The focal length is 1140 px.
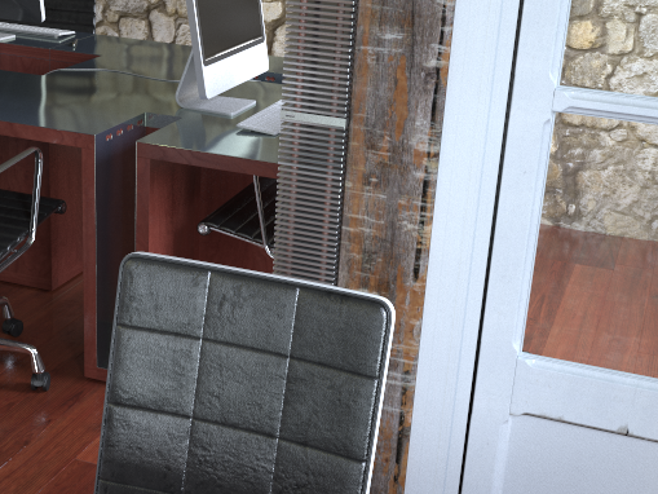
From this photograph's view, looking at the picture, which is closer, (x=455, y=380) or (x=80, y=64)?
(x=455, y=380)

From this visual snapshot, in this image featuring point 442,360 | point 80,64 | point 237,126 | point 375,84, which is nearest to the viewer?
point 375,84

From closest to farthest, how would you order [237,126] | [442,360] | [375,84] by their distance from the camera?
[375,84] < [442,360] < [237,126]

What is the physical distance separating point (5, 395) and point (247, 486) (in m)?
1.66

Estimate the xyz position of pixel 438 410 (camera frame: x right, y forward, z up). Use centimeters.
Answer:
(19, 199, -28)

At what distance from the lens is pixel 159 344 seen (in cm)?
172

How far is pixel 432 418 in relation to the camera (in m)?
2.00

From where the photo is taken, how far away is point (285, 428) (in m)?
1.67

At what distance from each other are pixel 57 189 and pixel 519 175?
2308 mm

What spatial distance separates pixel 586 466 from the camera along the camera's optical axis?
195 centimetres

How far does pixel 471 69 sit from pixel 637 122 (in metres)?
0.26

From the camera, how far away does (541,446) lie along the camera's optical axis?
77.4 inches

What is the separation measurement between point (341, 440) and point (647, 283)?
1.83 ft

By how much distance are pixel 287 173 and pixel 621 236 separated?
21.6 inches

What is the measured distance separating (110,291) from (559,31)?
1.87 meters

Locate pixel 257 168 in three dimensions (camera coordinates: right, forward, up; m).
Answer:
(-0.18, 2.91, 0.20)

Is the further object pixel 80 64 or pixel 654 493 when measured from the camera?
pixel 80 64

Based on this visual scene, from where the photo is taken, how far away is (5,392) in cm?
318

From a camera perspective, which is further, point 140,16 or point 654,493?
point 140,16

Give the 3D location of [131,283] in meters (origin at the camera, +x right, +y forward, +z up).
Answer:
(-0.30, 1.72, -0.06)

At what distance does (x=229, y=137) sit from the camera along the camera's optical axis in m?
3.09

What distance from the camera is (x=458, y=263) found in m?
1.89

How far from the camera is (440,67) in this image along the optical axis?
179 centimetres
